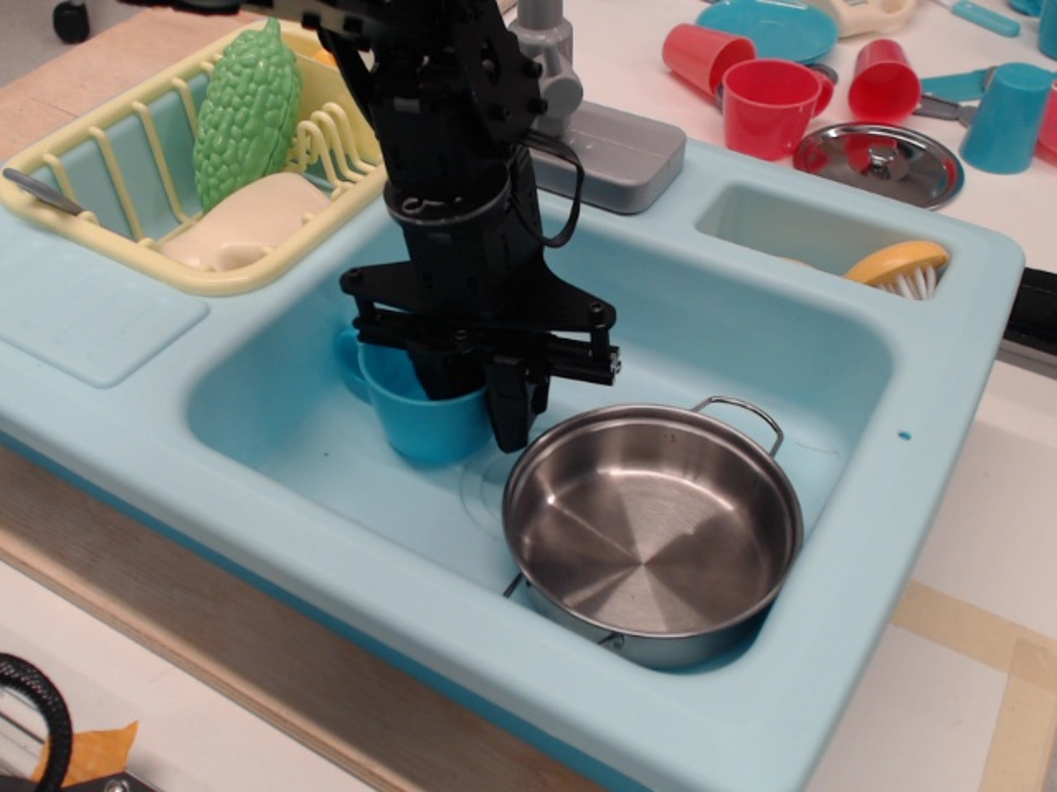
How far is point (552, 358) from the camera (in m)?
0.346
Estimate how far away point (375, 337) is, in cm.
37.5
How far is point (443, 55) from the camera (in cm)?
30.2
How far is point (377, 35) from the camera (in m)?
0.261
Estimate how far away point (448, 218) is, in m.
0.301
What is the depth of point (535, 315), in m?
0.333
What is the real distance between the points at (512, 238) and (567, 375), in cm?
5.1
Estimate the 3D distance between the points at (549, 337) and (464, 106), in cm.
9.3
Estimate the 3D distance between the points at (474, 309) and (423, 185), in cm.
4.8
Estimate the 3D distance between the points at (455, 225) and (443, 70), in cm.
4.5
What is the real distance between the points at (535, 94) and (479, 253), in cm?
5.2
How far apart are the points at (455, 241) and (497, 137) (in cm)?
3.8
